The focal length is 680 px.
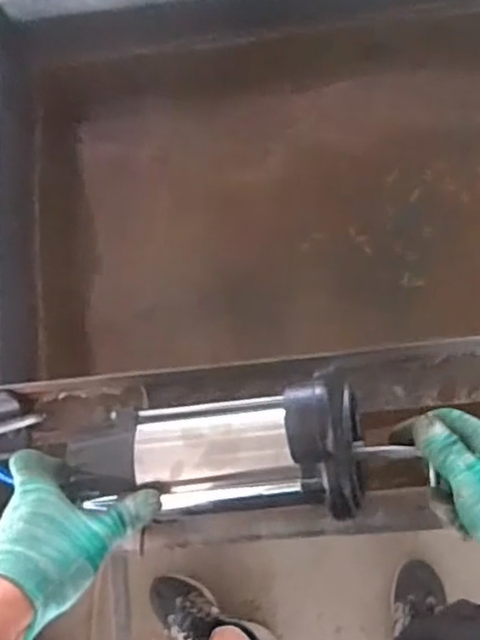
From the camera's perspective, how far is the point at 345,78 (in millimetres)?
858

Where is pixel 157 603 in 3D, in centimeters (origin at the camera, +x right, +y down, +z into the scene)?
(-16.3, 56.2, 131.1)

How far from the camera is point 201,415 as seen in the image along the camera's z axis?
0.56 m

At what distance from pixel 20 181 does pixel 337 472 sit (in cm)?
53.6

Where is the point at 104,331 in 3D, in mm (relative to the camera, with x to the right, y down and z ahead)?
(-174, 23, 956)

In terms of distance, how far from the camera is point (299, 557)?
4.358 ft

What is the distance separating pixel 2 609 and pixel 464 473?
1.018ft

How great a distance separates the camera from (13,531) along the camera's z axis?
474 mm

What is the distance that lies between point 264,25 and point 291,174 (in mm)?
166

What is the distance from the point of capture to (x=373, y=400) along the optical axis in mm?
592

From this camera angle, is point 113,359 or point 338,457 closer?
point 338,457

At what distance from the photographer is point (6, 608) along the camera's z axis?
16.95 inches

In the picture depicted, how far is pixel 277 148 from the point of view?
90.4 centimetres

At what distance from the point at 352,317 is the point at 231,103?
30.7cm

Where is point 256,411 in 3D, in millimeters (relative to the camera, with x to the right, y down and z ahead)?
(15, 75, 545)

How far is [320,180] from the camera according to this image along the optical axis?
885 mm

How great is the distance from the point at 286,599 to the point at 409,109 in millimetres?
947

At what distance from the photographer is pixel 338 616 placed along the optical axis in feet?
4.22

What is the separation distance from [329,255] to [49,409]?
1.206 feet
